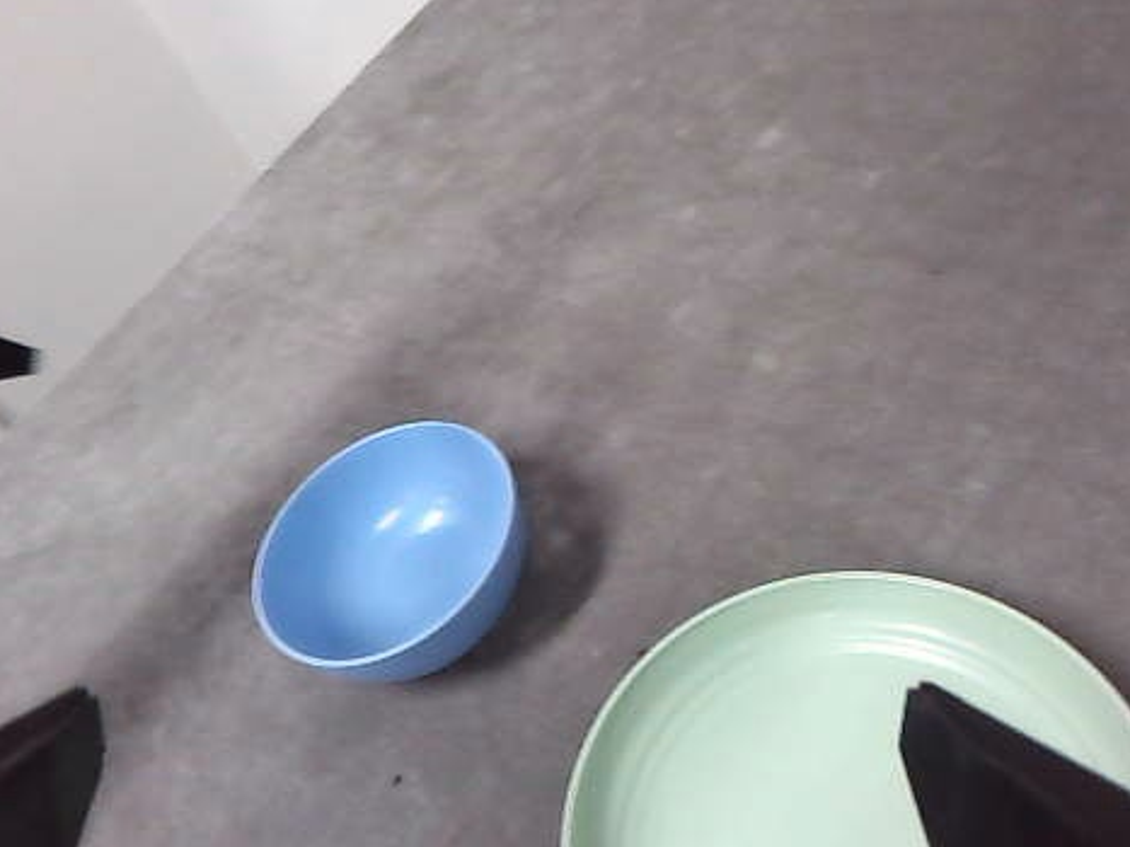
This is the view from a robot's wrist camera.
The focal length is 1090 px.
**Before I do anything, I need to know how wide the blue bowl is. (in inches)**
about 5.2 inches

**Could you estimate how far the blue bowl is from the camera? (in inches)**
about 21.7 inches

